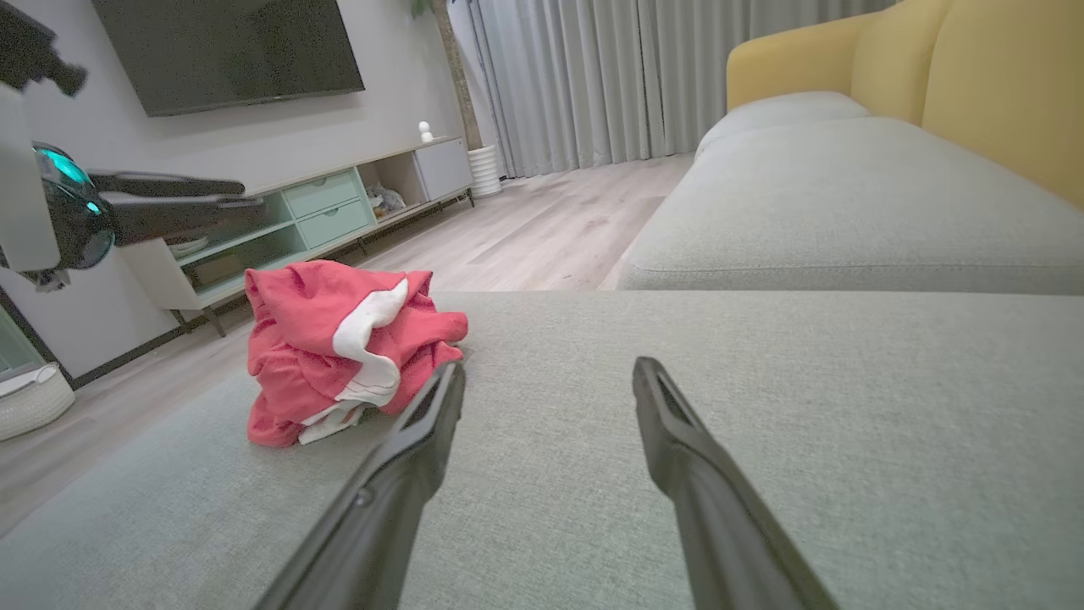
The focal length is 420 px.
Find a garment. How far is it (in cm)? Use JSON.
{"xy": [339, 348], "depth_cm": 25.3}
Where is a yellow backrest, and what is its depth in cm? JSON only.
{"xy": [973, 85], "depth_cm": 81.4}
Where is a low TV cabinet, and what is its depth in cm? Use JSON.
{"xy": [321, 212], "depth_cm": 208.7}
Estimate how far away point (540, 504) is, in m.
0.20
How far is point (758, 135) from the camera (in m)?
1.11
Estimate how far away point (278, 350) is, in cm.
28.5
